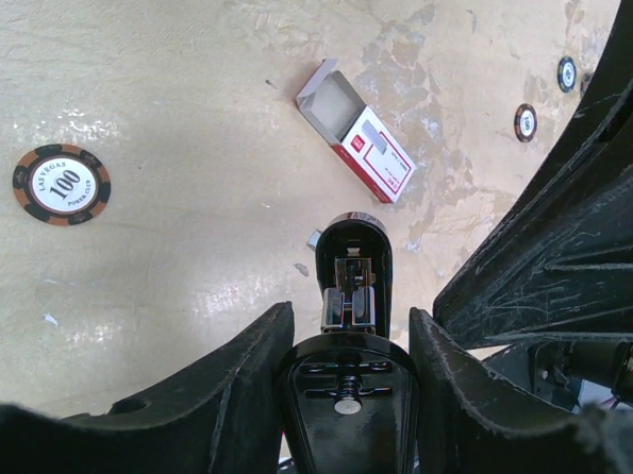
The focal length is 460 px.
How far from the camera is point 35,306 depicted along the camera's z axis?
241 mm

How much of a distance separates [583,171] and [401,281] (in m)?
0.279

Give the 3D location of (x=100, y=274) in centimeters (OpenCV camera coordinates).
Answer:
(-11.2, 2.0, 25.5)

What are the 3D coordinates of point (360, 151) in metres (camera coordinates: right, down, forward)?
(0.032, -0.060, 0.322)

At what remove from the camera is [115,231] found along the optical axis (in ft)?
0.841

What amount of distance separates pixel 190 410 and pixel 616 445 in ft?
0.191

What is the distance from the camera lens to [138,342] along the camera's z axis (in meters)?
0.271

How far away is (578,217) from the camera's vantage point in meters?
0.107

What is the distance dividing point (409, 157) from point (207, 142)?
152mm

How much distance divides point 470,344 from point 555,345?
1.602 feet

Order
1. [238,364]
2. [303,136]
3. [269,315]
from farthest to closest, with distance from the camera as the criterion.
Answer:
[303,136] → [269,315] → [238,364]

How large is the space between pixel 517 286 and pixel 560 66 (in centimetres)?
47.2

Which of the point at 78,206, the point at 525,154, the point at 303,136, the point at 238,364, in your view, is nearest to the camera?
the point at 238,364

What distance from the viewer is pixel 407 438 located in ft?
0.370

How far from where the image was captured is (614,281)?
0.388ft

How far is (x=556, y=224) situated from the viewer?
10.9cm

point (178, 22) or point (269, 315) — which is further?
point (178, 22)

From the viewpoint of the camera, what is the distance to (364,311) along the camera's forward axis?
0.439ft

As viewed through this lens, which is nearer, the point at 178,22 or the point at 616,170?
the point at 616,170

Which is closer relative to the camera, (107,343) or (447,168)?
(107,343)

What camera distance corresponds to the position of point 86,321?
0.255m

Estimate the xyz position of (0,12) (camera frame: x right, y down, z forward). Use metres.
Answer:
(-0.138, -0.099, 0.221)

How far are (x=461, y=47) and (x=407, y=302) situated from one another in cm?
22.9
